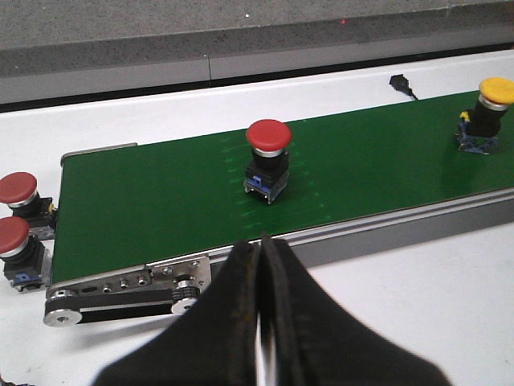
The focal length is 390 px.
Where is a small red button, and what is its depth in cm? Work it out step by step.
Position in the image: (267, 134)
Edge pixels: (246, 135), (291, 135)
Apparent size = 291 - 246 = 45 px
Actual size ≈ 3.8 cm
Depth = focal length × actual size / apparent size = 390 × 3.8 / 45 = 32.9 cm
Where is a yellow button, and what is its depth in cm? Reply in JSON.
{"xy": [496, 88], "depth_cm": 38.3}
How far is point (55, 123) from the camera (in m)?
0.559
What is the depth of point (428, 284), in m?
0.405
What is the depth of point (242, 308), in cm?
7.4
